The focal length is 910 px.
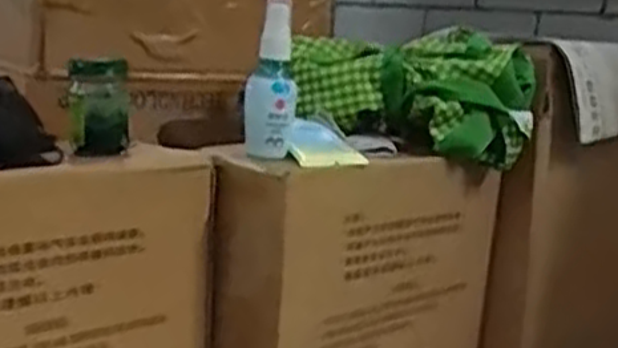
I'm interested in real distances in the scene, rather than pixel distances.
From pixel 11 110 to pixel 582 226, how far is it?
0.553m

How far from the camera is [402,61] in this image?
80.6 centimetres

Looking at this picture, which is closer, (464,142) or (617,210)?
(464,142)

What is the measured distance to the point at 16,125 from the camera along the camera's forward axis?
23.60 inches

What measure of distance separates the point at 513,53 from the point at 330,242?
252 mm

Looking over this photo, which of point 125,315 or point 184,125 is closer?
point 125,315

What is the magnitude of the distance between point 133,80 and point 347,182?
0.275 m

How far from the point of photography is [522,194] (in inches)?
32.78

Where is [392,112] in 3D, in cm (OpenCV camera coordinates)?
(7.5, -5.5, 81.5)

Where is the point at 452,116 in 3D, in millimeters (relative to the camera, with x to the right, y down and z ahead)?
(121, -49, 769)

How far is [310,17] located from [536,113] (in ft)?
0.923

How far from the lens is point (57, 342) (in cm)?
61.3

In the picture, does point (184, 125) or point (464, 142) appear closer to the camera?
point (464, 142)

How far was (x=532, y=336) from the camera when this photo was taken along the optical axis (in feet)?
2.853

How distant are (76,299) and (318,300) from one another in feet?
0.600

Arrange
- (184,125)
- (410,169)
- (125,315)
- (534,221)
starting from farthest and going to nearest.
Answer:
(184,125)
(534,221)
(410,169)
(125,315)

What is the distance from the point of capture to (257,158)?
2.305 feet

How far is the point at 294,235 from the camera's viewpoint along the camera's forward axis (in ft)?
2.166

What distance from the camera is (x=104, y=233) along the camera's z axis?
0.618 meters

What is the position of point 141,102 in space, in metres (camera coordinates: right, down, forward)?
(-0.160, -0.068, 0.868)

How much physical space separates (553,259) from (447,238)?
0.434 feet

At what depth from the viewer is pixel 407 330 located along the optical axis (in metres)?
0.786

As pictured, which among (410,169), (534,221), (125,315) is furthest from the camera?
(534,221)
